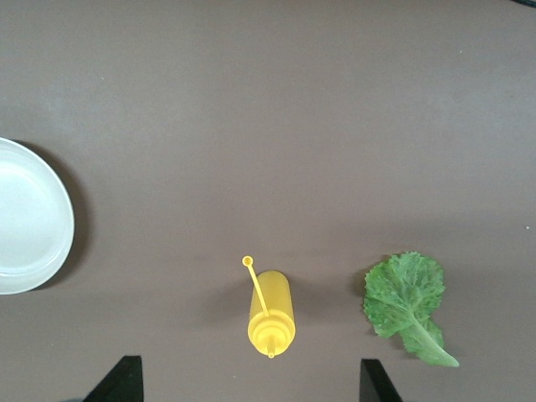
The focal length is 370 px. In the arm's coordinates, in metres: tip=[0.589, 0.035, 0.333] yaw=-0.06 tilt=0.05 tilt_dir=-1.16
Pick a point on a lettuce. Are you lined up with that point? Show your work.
Lettuce: pixel (405, 288)
Spot straight below the gripper: (262, 237)
Offset right in the picture ≈ 0.188 m
Offset up in the picture ≈ -0.069 m
Picture right, in the arm's axes = (cos(yaw), sin(yaw)) = (cos(-0.06), sin(-0.06)) = (0.998, -0.060)
Picture up, in the arm's axes = (-sin(yaw), cos(yaw)) = (0.060, 0.998)
Move = offset right × picture right + offset up × picture up = 0.188 × (0.998, -0.060) + (-0.069) × (0.060, 0.998) = (0.183, -0.080) m
Target = tip + move = (0.589, 0.035) + (0.183, -0.080) = (0.772, -0.045) m
Length of the move = √(0.183² + (-0.080)²) = 0.200 m
Lined up (within 0.02 m)? 0.200 ≥ 0.02, so no
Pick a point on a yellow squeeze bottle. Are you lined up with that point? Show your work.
Yellow squeeze bottle: pixel (271, 330)
Spot straight below the gripper: (262, 237)
Offset right in the picture ≈ 0.008 m
Offset up in the picture ≈ -0.067 m
Picture right, in the arm's axes = (cos(yaw), sin(yaw)) = (cos(-0.06), sin(-0.06)) = (0.998, -0.060)
Picture up, in the arm's axes = (-sin(yaw), cos(yaw)) = (0.060, 0.998)
Move = offset right × picture right + offset up × picture up = 0.008 × (0.998, -0.060) + (-0.067) × (0.060, 0.998) = (0.004, -0.067) m
Target = tip + move = (0.589, 0.035) + (0.004, -0.067) = (0.593, -0.032) m
Length of the move = √(0.004² + (-0.067)²) = 0.067 m
Lined up (within 0.02 m)? 0.067 ≥ 0.02, so no
